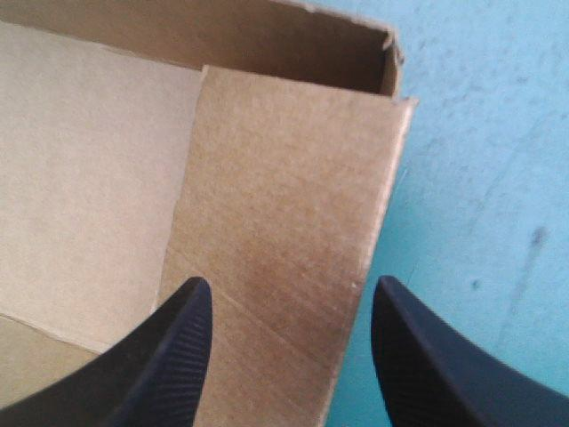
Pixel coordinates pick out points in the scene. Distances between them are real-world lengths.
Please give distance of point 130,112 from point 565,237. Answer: 24.3cm
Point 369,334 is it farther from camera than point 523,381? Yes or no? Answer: Yes
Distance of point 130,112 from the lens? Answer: 25.6cm
